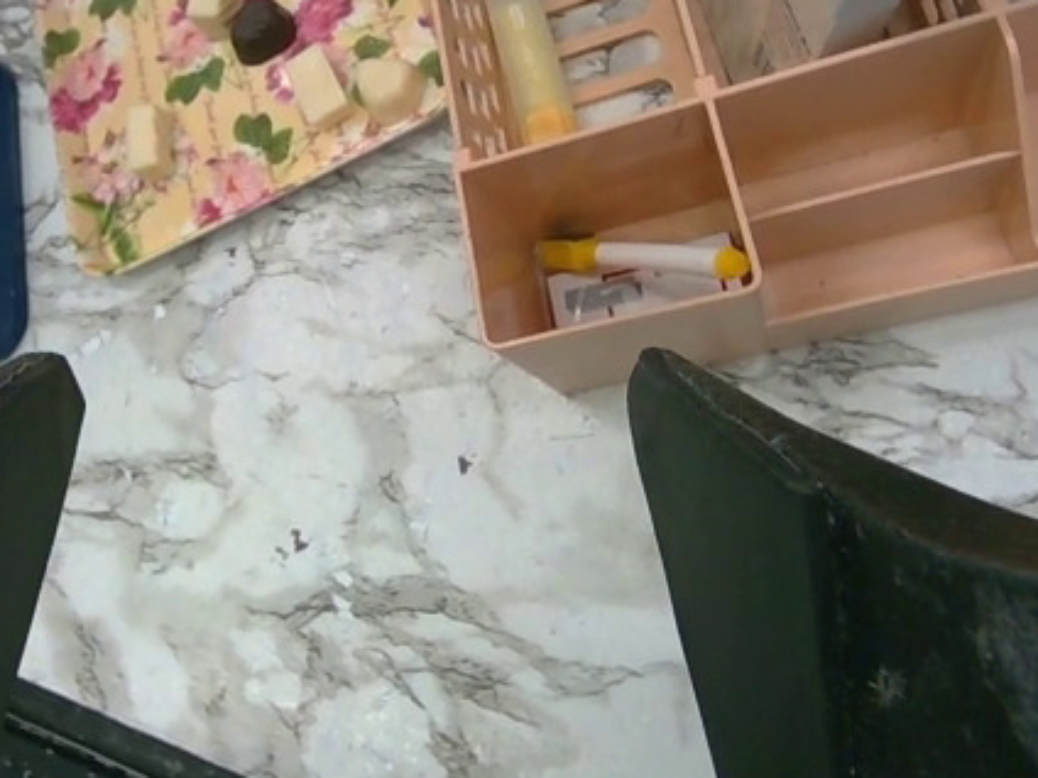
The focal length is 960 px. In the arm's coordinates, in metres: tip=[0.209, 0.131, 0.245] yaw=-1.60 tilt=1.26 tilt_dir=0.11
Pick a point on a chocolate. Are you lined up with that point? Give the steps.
Chocolate: pixel (263, 28)
Going straight down, the gripper lands at: (630, 508)
Error right in the image ~ -0.147 m
Error up in the image ~ 0.229 m
Image right, in the arm's axes = (cos(yaw), sin(yaw)) = (cos(-1.60), sin(-1.60)) = (-0.029, -1.000)
Image up, in the arm's axes = (-sin(yaw), cos(yaw)) = (1.000, -0.029)
Move = error right * image right + error up * image up = -0.147 * (-0.029, -1.000) + 0.229 * (1.000, -0.029) = (0.233, 0.140) m
New position = tip + move = (0.209, 0.131) + (0.233, 0.140) = (0.442, 0.271) m
Length of the move = sqrt(0.233**2 + 0.140**2) = 0.272 m
Lined up (within 0.02 m)? 0.272 >= 0.02, so no
